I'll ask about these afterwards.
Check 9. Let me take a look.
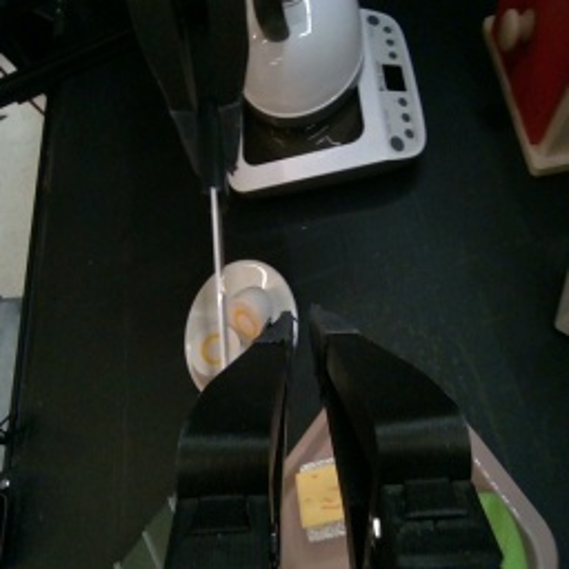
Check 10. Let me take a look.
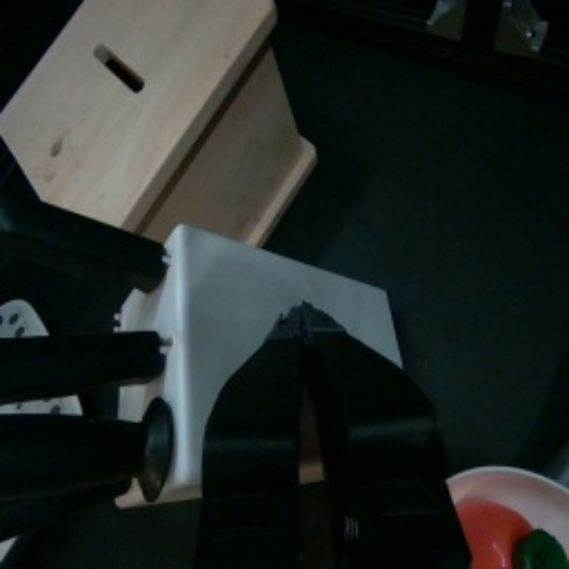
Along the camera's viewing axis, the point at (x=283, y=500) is 7 cm out.
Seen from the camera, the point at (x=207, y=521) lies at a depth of 7 cm.
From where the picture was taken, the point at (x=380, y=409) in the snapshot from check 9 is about 8 cm away.
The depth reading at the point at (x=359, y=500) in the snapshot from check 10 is 7 cm.
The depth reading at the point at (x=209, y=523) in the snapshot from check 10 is 7 cm.
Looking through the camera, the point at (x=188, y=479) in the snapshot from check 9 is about 7 cm away.
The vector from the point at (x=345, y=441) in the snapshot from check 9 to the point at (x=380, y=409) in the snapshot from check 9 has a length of 4 cm.
